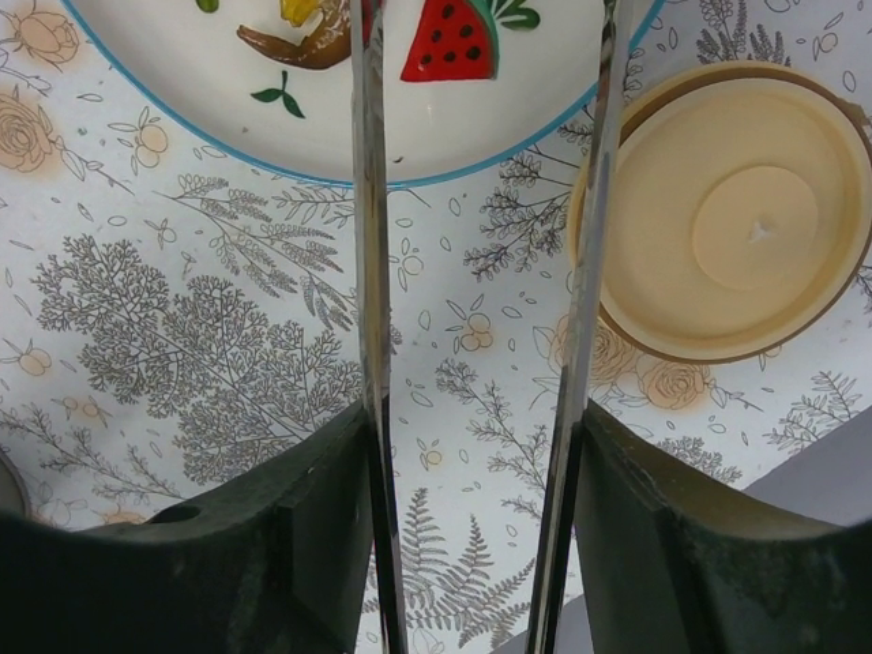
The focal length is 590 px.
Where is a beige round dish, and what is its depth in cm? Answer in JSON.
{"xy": [741, 218], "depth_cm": 21.8}
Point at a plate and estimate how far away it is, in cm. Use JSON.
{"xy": [236, 96], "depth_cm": 20.0}
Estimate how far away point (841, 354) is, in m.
0.256
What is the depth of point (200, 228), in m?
0.231
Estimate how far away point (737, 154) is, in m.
0.209
